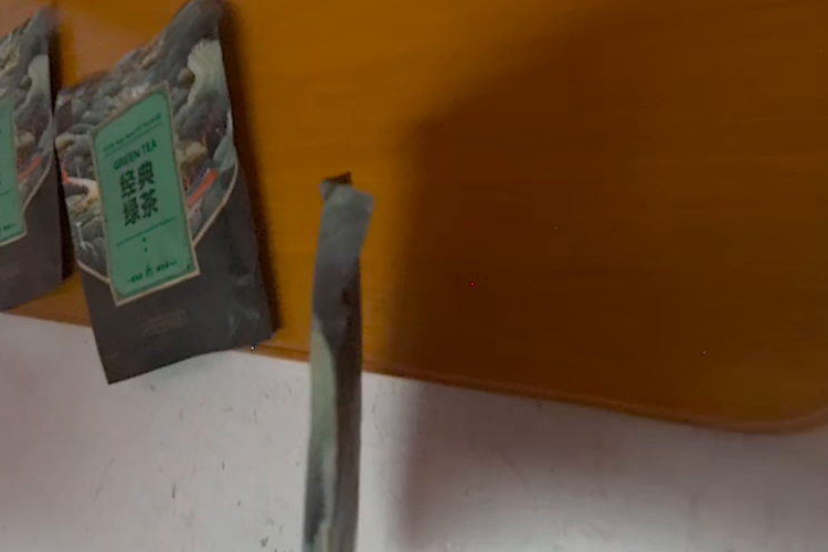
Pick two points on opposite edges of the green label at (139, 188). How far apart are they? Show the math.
Real size ≈ 4.9 cm
Opposite edges: (126, 109), (156, 288)
Apparent size = √((156 - 126)² + (288 - 109)²) = 181 px
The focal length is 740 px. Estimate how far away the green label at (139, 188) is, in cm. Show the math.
Depth = focal length × real size / apparent size = 740 × 4.9 / 181 = 20.0 cm
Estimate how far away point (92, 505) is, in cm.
24.9
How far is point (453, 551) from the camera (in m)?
0.163
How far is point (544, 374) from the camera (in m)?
0.141
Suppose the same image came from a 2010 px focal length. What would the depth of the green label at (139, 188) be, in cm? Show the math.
Depth = focal length × real size / apparent size = 2010 × 4.9 / 181 = 54.4 cm
